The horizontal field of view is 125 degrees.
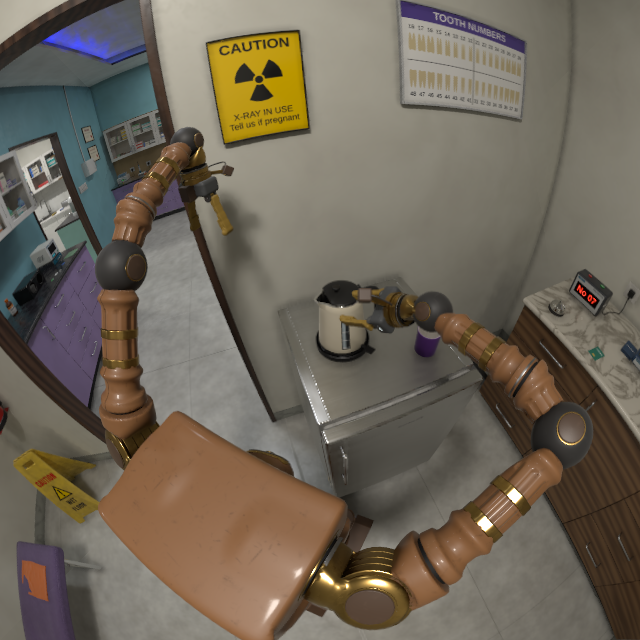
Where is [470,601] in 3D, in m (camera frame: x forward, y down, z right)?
(0.817, 1.371, 0.733)

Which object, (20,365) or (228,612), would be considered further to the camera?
(20,365)

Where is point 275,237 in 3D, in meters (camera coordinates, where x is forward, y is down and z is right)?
(0.938, -0.273, -0.147)

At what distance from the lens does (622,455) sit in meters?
0.613

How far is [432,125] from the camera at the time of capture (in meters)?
0.808

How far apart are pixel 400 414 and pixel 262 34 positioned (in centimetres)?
111.7

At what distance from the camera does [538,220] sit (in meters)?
1.288

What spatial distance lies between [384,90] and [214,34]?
20.57 inches

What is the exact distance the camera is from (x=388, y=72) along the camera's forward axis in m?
0.652

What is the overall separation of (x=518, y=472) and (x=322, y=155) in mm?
897

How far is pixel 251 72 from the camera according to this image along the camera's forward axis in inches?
22.14

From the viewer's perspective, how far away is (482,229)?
1.204m

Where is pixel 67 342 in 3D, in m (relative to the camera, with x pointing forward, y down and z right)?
(1.640, 0.170, -1.910)

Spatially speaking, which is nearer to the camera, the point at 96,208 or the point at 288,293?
the point at 288,293

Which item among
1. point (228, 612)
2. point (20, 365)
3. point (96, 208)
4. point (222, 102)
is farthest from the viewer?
point (96, 208)

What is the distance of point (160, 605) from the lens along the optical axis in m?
0.853

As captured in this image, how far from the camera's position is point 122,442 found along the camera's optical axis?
39.6cm

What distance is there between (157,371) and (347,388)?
1.805 m

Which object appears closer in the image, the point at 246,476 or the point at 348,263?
the point at 246,476

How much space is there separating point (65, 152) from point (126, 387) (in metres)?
4.106

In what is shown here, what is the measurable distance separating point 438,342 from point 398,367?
15.0 centimetres

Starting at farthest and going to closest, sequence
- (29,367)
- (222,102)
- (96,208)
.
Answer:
(96,208), (29,367), (222,102)

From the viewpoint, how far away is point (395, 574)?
0.246 metres
